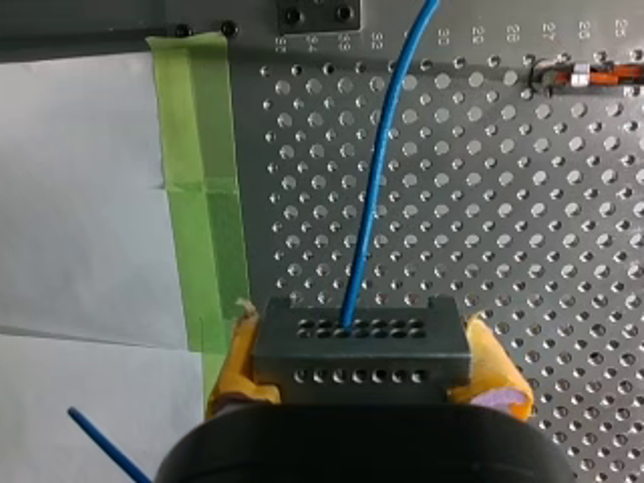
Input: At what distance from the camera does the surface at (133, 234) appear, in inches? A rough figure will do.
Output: Estimated at 17 in.
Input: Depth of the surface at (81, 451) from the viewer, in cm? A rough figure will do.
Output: Its depth is about 50 cm.
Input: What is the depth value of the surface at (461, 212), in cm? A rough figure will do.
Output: About 39 cm.
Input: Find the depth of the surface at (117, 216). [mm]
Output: Around 432 mm.
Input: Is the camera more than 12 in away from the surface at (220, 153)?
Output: yes
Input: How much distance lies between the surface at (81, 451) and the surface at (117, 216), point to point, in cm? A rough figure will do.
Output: About 21 cm.
